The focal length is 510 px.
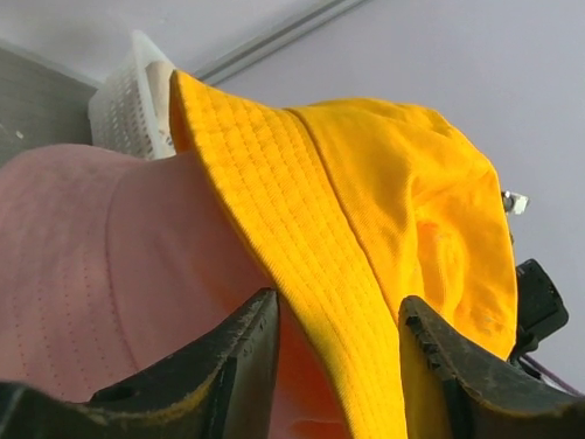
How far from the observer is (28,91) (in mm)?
547

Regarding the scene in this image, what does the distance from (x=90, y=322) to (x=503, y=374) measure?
137mm

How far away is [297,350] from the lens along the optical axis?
0.567ft

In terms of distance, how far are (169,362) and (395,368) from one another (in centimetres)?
10.5

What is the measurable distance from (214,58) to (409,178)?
28.66 inches

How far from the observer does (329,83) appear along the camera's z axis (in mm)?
854

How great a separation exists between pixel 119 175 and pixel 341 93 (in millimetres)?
682

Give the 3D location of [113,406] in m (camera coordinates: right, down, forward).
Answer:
(-0.023, 0.025, 0.068)

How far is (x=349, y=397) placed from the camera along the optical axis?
0.517ft

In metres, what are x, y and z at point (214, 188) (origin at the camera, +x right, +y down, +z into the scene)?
(-0.025, -0.010, 0.169)

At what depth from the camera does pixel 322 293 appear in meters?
0.165

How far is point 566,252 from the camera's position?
782 mm

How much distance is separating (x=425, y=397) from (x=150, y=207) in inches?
5.16

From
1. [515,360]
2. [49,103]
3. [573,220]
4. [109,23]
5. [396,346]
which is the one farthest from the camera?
[573,220]

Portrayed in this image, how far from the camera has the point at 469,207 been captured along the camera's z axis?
24.0 centimetres

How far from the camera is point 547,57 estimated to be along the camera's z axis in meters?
0.784

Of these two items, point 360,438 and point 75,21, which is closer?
point 360,438

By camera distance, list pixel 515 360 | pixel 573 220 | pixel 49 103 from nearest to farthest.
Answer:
pixel 515 360 → pixel 49 103 → pixel 573 220

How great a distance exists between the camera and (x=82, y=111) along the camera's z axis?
0.629 m

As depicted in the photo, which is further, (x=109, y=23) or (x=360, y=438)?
(x=109, y=23)

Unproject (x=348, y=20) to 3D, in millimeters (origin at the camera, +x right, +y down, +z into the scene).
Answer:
(95, -329, 844)

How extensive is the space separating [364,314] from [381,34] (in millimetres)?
755

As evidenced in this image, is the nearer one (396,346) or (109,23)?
(396,346)
